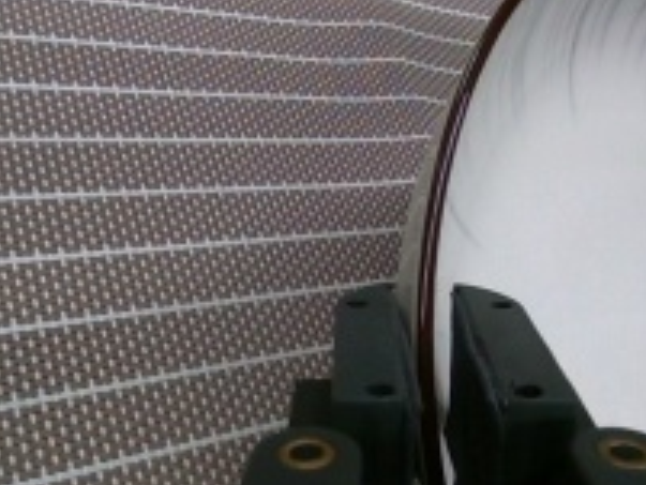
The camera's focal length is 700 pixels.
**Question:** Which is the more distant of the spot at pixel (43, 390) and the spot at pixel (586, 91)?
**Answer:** spot at pixel (586, 91)

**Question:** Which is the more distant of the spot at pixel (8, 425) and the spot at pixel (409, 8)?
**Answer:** spot at pixel (409, 8)

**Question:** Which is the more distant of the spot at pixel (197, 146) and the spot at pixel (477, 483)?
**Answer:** spot at pixel (197, 146)

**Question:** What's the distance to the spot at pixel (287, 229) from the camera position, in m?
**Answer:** 0.154

